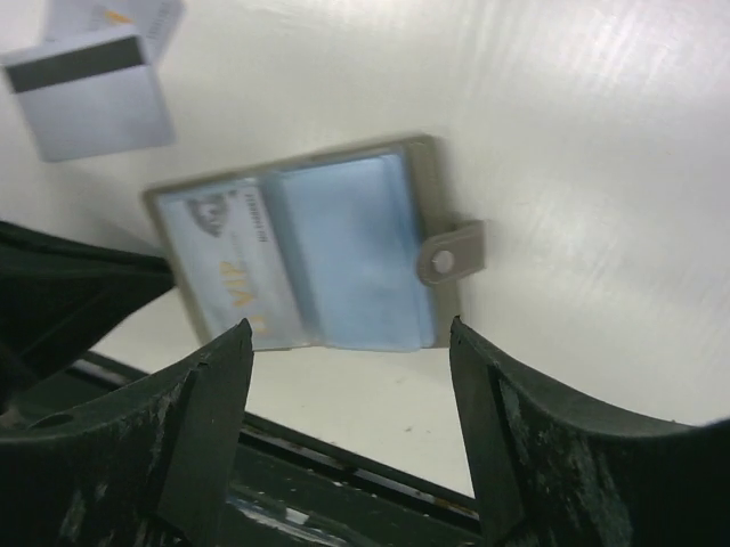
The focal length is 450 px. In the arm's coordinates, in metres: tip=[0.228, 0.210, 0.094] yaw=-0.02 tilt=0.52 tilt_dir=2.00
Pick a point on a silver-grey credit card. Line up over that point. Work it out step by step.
Silver-grey credit card: pixel (221, 236)
Going straight down, the gripper lands at: (388, 263)
Offset right in the image ~ -0.087 m
Offset up in the image ~ 0.006 m
Image right, in the arm's axes = (cos(yaw), sin(yaw)) = (cos(-0.02), sin(-0.02)) = (1.000, -0.020)
Image up, in the arm's axes = (-sin(yaw), cos(yaw)) = (0.020, 1.000)
Move = offset right * image right + offset up * image up = -0.087 * (1.000, -0.020) + 0.006 * (0.020, 1.000) = (-0.087, 0.008) m
New position = tip + move = (0.228, 0.210) + (-0.087, 0.008) = (0.141, 0.218) m
Length of the move = sqrt((-0.087)**2 + 0.008**2) = 0.087 m
Already lined up (within 0.02 m)? 0.087 >= 0.02, so no
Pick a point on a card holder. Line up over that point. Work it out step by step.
Card holder: pixel (310, 247)
Going straight down, the gripper lands at: (388, 263)
Offset right in the image ~ -0.037 m
Offset up in the image ~ 0.004 m
Image right, in the arm's axes = (cos(yaw), sin(yaw)) = (cos(-0.02), sin(-0.02)) = (1.000, -0.020)
Image up, in the arm's axes = (-sin(yaw), cos(yaw)) = (0.020, 1.000)
Move = offset right * image right + offset up * image up = -0.037 * (1.000, -0.020) + 0.004 * (0.020, 1.000) = (-0.037, 0.005) m
New position = tip + move = (0.228, 0.210) + (-0.037, 0.005) = (0.191, 0.215) m
Length of the move = sqrt((-0.037)**2 + 0.005**2) = 0.037 m
Already lined up (within 0.02 m)? 0.037 >= 0.02, so no
